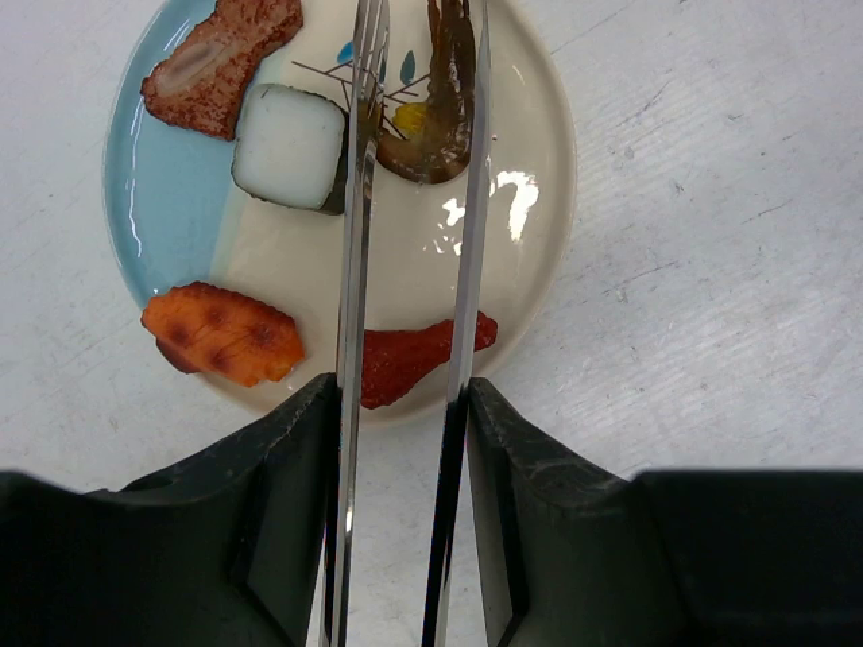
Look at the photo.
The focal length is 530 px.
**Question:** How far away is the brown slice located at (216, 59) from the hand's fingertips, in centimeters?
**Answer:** 16.8 cm

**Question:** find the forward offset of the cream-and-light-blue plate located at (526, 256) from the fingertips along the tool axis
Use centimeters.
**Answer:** 7.6 cm

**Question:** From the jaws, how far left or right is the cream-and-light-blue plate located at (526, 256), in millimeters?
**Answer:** right: 47 mm

